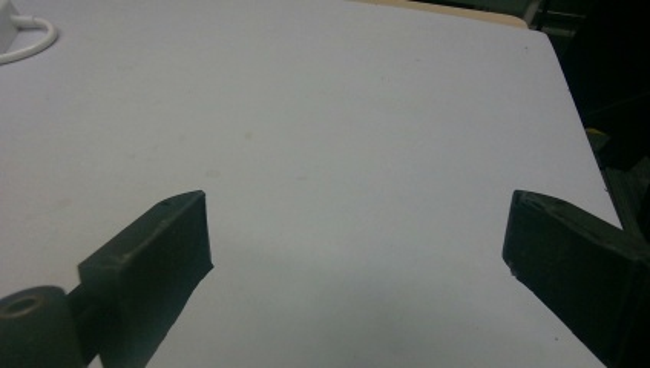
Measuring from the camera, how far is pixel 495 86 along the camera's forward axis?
0.300 m

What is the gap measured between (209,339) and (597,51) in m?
1.392

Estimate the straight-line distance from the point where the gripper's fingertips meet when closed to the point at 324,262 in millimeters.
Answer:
72

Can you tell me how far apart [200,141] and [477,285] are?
199 mm

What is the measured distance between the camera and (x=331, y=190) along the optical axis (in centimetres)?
21.0

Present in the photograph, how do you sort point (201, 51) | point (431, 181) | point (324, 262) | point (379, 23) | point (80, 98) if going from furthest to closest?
point (379, 23) > point (201, 51) > point (80, 98) > point (431, 181) > point (324, 262)

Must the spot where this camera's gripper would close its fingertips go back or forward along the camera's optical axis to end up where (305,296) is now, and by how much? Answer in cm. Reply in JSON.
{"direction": "forward", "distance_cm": 5.1}

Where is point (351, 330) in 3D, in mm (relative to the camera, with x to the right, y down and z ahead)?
(13, 67, 153)

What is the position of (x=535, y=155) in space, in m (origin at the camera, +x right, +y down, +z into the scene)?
(0.153, -0.021, 0.239)

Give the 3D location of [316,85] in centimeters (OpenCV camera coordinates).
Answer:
(-0.6, -8.8, 29.3)

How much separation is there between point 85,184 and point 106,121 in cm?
6.6

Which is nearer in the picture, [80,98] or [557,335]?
[557,335]

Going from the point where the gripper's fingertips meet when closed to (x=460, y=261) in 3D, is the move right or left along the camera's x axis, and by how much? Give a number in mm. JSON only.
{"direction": "right", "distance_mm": 65}

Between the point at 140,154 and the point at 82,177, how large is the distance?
3.7 cm

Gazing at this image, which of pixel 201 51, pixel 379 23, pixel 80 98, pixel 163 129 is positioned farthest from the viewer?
pixel 379 23

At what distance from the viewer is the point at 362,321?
156mm

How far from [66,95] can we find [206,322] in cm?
24.1

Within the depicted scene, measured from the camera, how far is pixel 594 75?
1099 millimetres

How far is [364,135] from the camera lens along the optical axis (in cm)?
24.8

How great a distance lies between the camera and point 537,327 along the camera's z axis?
15.6 centimetres

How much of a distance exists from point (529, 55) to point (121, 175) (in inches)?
15.38

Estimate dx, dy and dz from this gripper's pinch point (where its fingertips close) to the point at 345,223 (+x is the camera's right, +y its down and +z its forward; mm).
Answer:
(4, 14, 81)

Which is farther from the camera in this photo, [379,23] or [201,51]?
[379,23]

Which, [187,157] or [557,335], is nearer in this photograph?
[557,335]

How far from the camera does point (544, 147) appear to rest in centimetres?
24.4

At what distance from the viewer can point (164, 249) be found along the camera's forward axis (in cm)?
7.1

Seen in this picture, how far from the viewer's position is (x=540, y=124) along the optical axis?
0.864 ft
